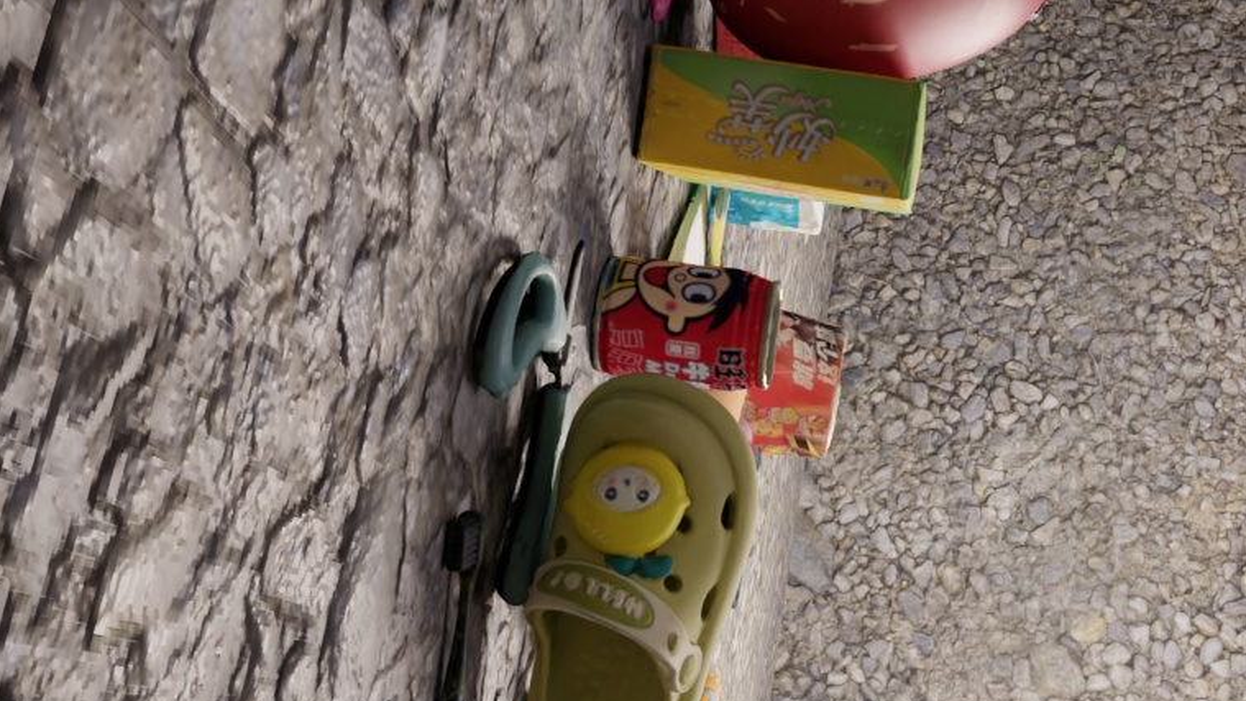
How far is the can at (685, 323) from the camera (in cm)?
81.4
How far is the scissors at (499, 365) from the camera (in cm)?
65.8
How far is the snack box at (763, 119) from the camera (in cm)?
92.8
